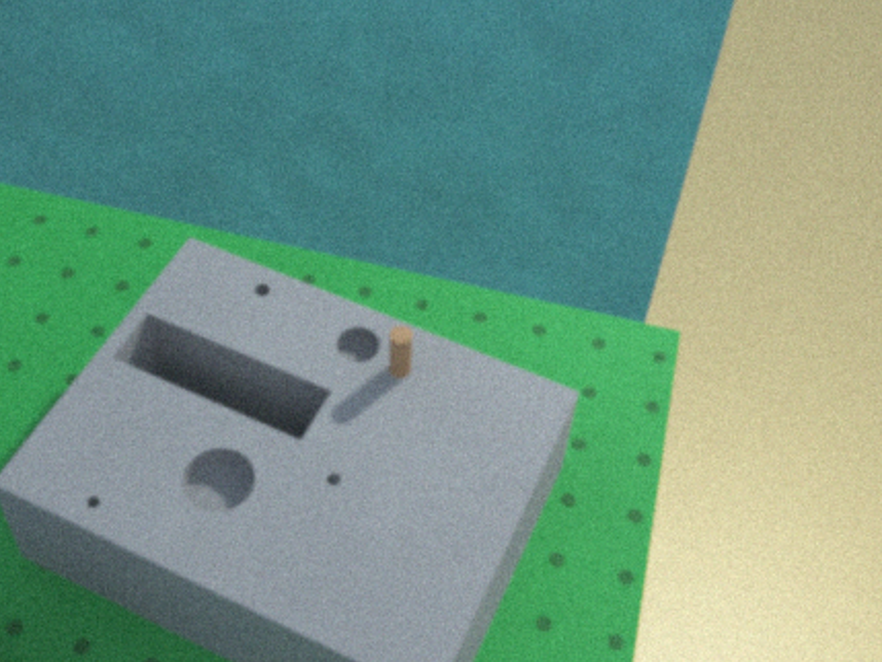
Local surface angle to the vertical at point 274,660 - 0°
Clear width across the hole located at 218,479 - 3 centimetres
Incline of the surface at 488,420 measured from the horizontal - 0°
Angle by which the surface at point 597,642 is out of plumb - 90°
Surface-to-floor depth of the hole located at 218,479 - 1 centimetre
